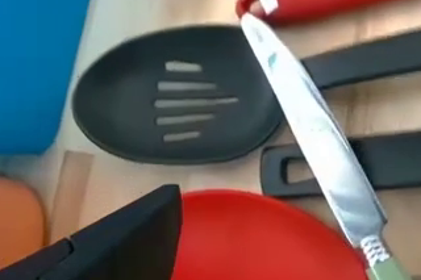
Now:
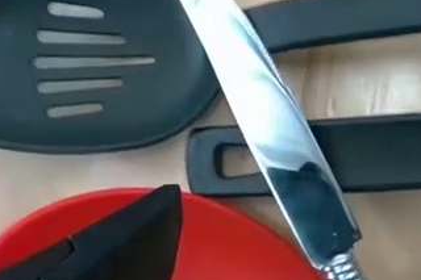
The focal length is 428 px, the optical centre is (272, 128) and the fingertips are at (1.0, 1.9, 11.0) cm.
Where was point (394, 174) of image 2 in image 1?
[415, 171]
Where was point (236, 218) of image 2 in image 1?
[295, 214]
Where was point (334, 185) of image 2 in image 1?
[368, 186]
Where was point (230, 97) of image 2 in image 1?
[291, 124]
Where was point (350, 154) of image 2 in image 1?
[382, 161]
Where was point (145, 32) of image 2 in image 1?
[231, 79]
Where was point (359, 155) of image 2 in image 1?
[389, 162]
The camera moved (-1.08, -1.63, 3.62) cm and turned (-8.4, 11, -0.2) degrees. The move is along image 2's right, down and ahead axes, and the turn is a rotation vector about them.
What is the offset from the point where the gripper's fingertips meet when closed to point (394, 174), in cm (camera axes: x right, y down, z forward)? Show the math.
In image 1: (415, 171)
Lens distortion: small
With the camera's turn undone = (415, 171) rotated by (8.4, -11, 0.2) degrees = (328, 108)
Disparity in x = 328 − 394 = -66 px
Pixels from centre = 328 − 272 = 56 px
Depth = (focal length × move right − pixels from centre × move ahead) ÷ disparity = (428 × (-1.08) − 56 × 3.62) ÷ (-66) = (-462.24 − 202.72) ÷ (-66) = -664.96 ÷ (-66) = 10.1 cm
Right of the camera = (x − centre x) × depth ÷ focal length = (394 − 272) × 10.1 ÷ 428 = 2.9 cm
Down from the camera = (y − centre y) × depth ÷ focal length = (174 − 128) × 10.1 ÷ 428 = 1.1 cm
Offset = (right, down, depth) − fingertips = (2.9, 1.1, 10.1) − (1.0, 1.9, 11.0) = (1.9, -0.8, -0.9) cm
Between the fingers? maybe
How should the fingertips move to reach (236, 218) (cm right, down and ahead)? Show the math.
In image 1: (295, 214)
Lens distortion: small
With the camera's turn undone = (295, 214) rotated by (8.4, -11, 0.2) degrees = (212, 150)
Disparity in y = 150 − 218 = -68 px
Pixels from centre = 150 − 128 = 22 px
Depth = (focal length × move down − pixels from centre × move ahead) ÷ disparity = (428 × (-1.63) − 22 × 3.62) ÷ (-68) = (-697.64 − 79.64) ÷ (-68) = -777.28 ÷ (-68) = 11.4 cm
Right of the camera = (x − centre x) × depth ÷ focal length = (236 − 272) × 11.4 ÷ 428 = -1.0 cm
Down from the camera = (y − centre y) × depth ÷ focal length = (218 − 128) × 11.4 ÷ 428 = 2.4 cm
Offset = (right, down, depth) − fingertips = (-1.0, 2.4, 11.4) − (1.0, 1.9, 11.0) = (-2.0, 0.5, 0.4) cm
Between the fingers? yes
